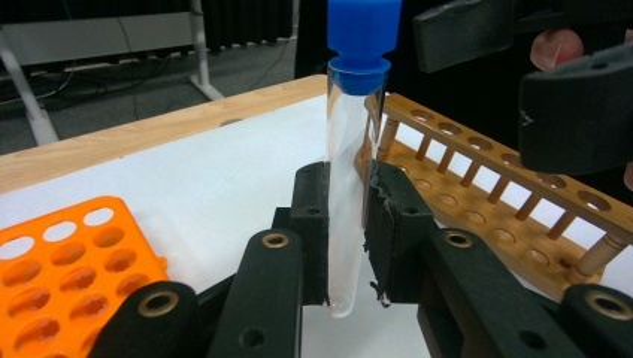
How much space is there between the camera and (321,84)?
23.07 inches

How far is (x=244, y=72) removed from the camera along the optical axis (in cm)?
200.8

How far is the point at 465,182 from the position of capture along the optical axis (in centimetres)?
34.7

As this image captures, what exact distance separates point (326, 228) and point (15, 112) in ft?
6.29

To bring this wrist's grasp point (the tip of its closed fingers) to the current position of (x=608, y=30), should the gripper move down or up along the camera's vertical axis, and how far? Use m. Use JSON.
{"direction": "up", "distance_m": 0.062}

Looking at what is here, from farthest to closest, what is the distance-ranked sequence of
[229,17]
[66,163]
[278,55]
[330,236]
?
[278,55], [229,17], [66,163], [330,236]

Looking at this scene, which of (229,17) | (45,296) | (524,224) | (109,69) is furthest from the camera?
(229,17)

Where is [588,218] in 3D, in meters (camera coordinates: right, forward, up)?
(0.197, 0.232, -0.028)

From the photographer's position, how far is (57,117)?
1.42 metres

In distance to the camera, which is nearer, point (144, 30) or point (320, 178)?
point (320, 178)

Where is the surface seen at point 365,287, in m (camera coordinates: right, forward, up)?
(0.038, 0.258, -0.086)

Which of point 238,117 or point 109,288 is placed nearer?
point 109,288

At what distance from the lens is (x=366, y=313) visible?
0.791 ft

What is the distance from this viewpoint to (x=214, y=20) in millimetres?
2037

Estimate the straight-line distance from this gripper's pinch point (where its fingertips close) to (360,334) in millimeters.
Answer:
155

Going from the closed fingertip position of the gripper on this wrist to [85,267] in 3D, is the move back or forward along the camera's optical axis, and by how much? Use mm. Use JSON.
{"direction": "forward", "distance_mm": 77}

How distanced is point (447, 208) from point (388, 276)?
264mm

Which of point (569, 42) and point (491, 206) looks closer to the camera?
point (569, 42)

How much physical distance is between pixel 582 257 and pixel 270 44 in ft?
8.19

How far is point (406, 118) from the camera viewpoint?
0.31 metres

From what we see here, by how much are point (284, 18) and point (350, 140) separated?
2598mm

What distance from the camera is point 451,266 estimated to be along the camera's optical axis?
6.2 centimetres

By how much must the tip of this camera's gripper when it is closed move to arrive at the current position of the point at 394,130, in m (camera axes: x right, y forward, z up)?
(0.072, 0.226, 0.059)

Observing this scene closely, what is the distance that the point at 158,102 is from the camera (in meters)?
1.63

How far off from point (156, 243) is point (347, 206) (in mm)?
236

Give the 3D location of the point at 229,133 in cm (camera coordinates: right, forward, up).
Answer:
(-10.8, 39.9, 5.7)

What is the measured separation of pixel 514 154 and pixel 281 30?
245.0 centimetres
